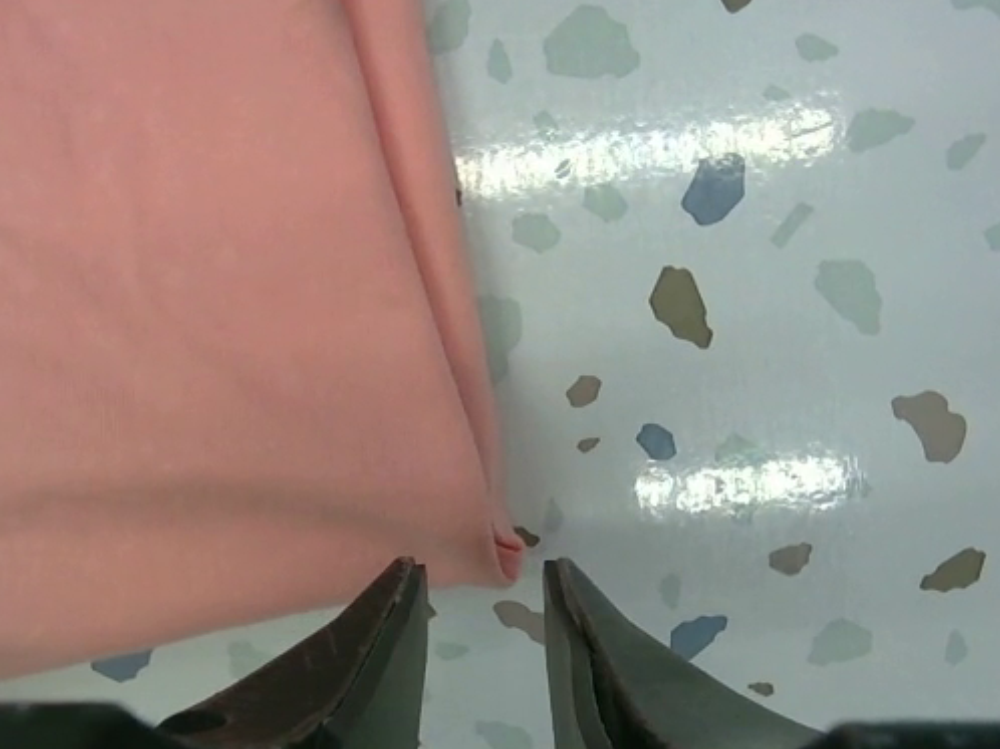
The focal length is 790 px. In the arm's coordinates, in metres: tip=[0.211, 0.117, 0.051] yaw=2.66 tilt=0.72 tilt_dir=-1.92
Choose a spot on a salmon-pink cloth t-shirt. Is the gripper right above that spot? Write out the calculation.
Salmon-pink cloth t-shirt: at (159, 370)
Spot straight below the gripper: (499, 538)
Gap right in the picture ≈ -0.074 m
Gap up in the picture ≈ 0.038 m
Picture right, in the arm's axes = (cos(yaw), sin(yaw)) = (cos(2.66), sin(2.66)) = (-0.886, 0.463)
Picture up, in the arm's axes = (-sin(yaw), cos(yaw)) = (-0.463, -0.886)
Move = gap right × picture right + gap up × picture up = -0.074 × (-0.886, 0.463) + 0.038 × (-0.463, -0.886) = (0.048, -0.068) m
Goal = tip + move = (0.211, 0.117) + (0.048, -0.068) = (0.259, 0.049) m
Length of the move = √(0.048² + (-0.068)²) = 0.083 m
Lined up (within 0.02 m)? 0.083 ≥ 0.02, so no
